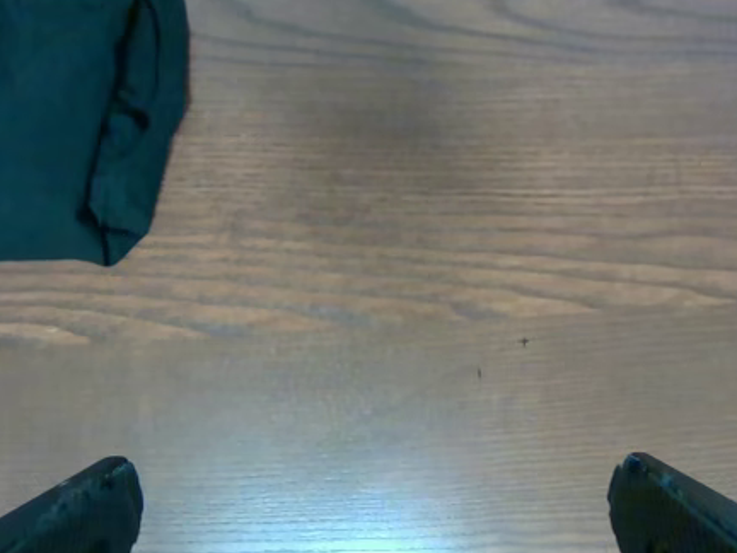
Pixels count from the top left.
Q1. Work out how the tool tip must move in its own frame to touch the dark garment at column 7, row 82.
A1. 9.2 in to the left / 1.4 in up / 11.7 in forward

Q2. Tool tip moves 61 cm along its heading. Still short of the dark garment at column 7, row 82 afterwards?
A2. no

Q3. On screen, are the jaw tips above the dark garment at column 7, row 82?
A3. no

